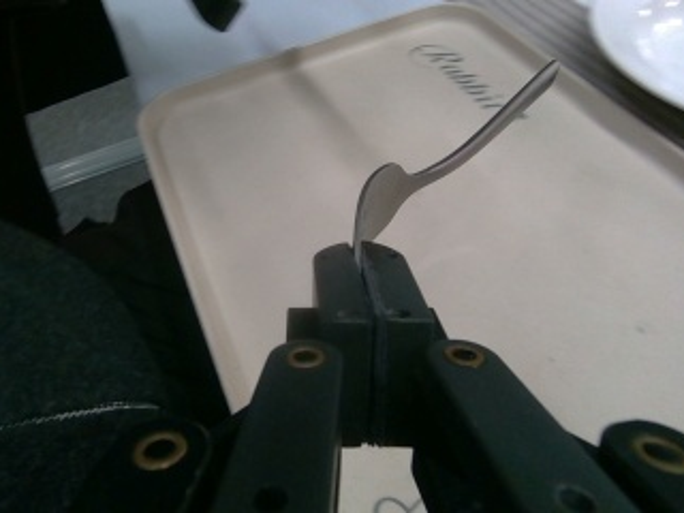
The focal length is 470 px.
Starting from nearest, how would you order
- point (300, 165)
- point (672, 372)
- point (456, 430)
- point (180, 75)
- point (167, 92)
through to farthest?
point (456, 430) → point (672, 372) → point (300, 165) → point (167, 92) → point (180, 75)

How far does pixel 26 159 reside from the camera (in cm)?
41.4

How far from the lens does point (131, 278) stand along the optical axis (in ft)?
1.028

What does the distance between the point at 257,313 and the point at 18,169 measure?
0.340 meters

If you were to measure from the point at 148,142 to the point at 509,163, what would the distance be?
22.2cm

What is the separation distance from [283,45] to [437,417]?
35.4 centimetres

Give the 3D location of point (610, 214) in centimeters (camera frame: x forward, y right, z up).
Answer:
(25.2, 14.0, 2.2)

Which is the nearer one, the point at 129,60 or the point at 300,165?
the point at 300,165

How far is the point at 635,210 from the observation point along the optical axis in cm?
25.3

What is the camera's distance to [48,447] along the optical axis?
15.8 centimetres

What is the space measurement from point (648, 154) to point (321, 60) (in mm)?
218

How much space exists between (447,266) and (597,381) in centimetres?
8.1

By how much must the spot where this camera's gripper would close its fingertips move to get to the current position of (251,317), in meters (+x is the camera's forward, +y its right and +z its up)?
(0.111, -0.046, -0.023)

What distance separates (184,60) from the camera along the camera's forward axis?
354mm

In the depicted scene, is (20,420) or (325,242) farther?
(325,242)

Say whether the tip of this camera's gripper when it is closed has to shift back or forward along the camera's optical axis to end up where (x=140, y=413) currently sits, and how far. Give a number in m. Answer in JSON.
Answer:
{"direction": "forward", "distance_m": 0.078}

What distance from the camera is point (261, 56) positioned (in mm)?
354

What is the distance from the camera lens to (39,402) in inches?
6.52

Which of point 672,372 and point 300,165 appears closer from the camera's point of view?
point 672,372

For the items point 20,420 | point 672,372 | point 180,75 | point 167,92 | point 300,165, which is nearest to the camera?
point 20,420

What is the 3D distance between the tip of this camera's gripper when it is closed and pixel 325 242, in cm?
13.7

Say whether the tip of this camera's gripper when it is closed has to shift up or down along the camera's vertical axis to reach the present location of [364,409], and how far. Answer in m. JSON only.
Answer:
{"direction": "down", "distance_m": 0.020}

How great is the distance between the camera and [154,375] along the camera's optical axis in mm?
215

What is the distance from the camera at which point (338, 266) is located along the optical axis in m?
0.105

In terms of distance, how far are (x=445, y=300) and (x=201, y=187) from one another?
15.5cm

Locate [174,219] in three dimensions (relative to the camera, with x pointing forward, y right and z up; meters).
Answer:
(0.250, -0.092, 0.021)

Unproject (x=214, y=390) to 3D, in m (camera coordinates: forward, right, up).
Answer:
(0.216, -0.060, -0.063)
